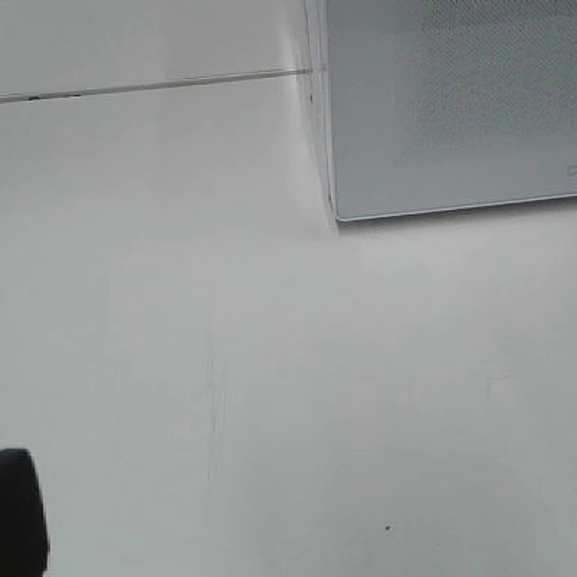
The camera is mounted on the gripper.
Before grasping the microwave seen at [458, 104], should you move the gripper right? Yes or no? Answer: Yes
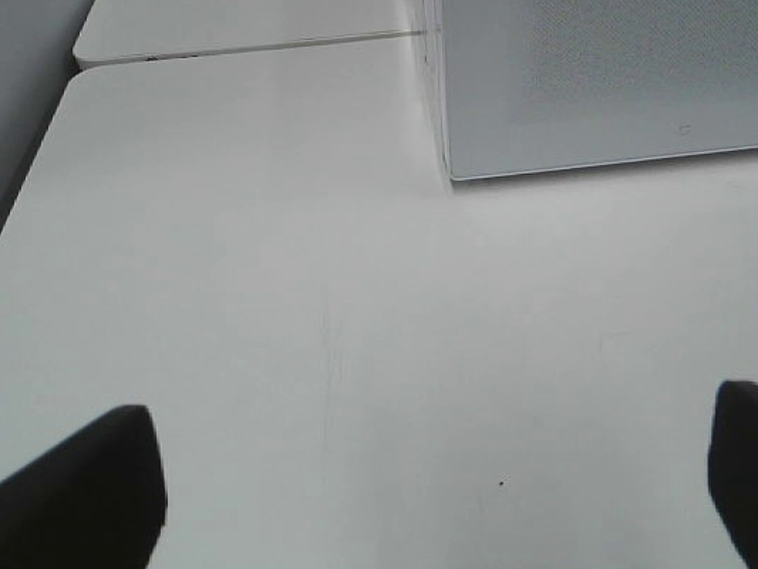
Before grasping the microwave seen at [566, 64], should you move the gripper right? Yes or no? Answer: Yes
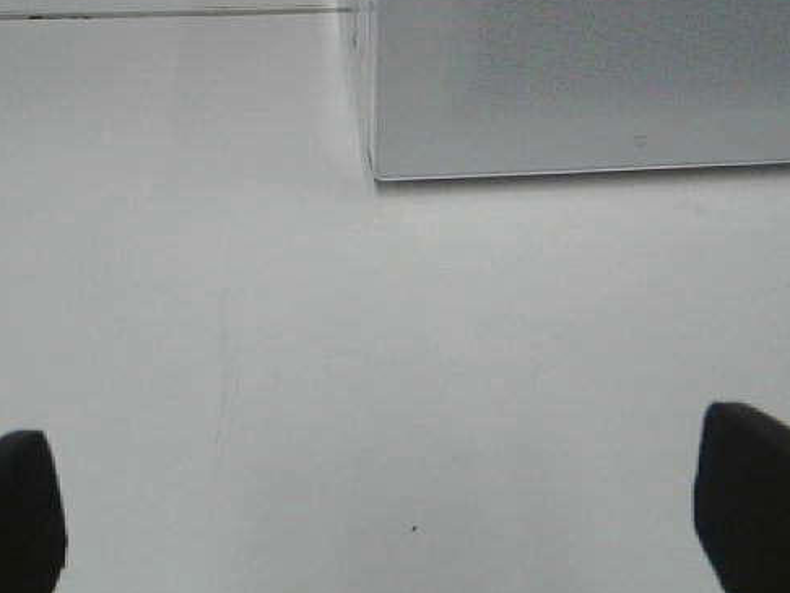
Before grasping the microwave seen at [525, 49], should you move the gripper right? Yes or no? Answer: Yes
